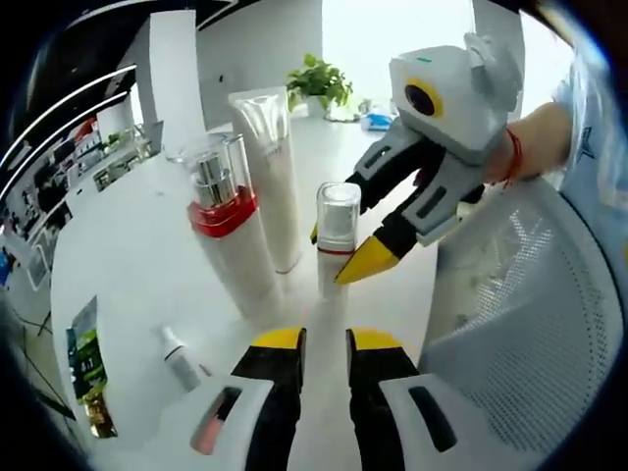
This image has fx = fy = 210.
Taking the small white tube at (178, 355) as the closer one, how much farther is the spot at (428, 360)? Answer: 2.2 centimetres
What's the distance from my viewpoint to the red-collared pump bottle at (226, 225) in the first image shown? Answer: 10.4 centimetres
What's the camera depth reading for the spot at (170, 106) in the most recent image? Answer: 173.2 centimetres
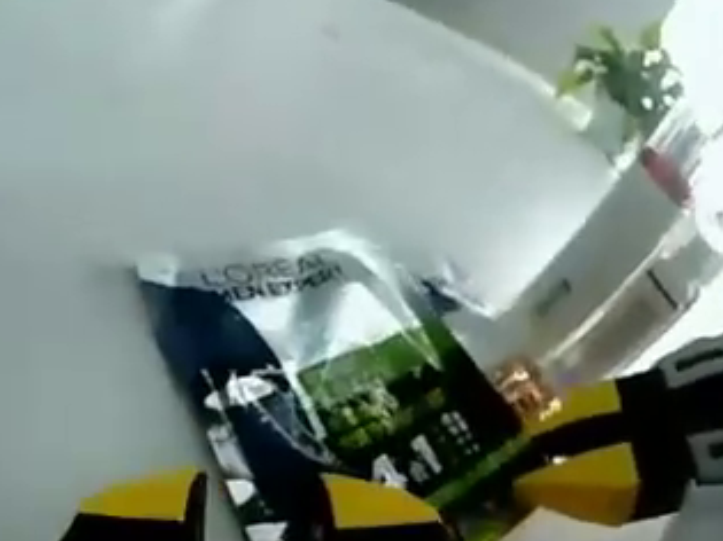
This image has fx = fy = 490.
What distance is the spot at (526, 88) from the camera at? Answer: 120.9 centimetres
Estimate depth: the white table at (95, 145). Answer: 20.7 centimetres
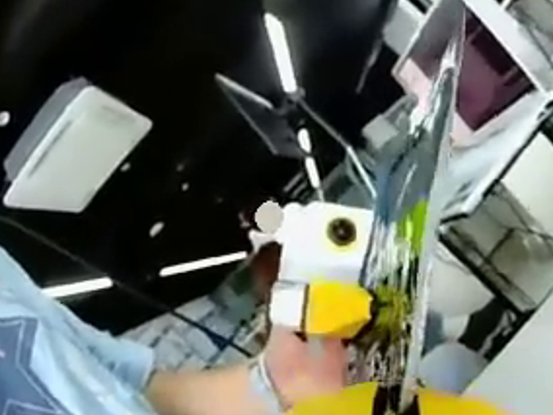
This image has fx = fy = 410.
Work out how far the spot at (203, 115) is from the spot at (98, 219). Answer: 132.3 centimetres
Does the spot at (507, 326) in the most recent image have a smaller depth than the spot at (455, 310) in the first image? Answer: No
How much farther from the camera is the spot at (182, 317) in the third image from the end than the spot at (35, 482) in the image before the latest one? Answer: 7.8 centimetres
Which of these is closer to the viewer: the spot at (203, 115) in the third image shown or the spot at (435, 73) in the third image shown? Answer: The spot at (435, 73) in the third image shown
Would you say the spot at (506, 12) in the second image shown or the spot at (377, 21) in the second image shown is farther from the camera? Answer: The spot at (506, 12) in the second image shown
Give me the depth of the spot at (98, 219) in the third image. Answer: 348.6 centimetres
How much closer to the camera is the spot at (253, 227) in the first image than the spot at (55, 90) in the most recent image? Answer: 210.7 centimetres
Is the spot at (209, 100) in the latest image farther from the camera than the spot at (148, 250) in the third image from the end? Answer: Yes
